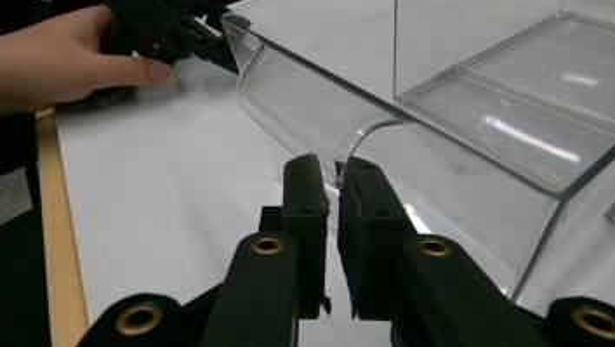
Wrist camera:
From where the picture was taken, point <49, 242> is about 23.6cm away.
Between point <351, 78> and point <219, 148>, the more distant from the lens is point <351, 78>.
Between point <294, 224> and point <264, 189>, the one closer to the camera is point <294, 224>.
In the real scene, point <264, 189> and point <351, 78> are separated by 13.2cm, point to point.
Point <49, 242> lies at a distance from point <0, 318> of about 6.1cm.
Measured from the camera, the farther of point <61, 181> and point <0, 318> is point <61, 181>.
